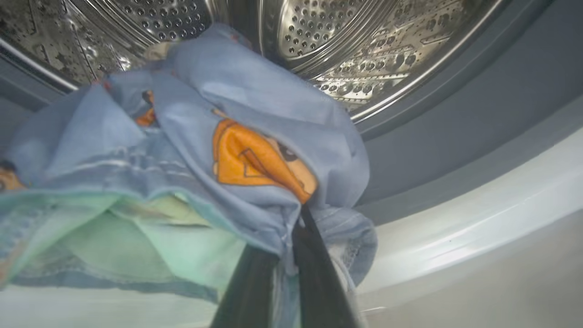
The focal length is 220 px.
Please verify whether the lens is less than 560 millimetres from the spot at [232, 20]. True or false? true
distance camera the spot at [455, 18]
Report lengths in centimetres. ~23.9 centimetres
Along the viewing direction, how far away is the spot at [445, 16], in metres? ~0.251 metres
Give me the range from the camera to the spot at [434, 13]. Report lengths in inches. ~10.4 inches
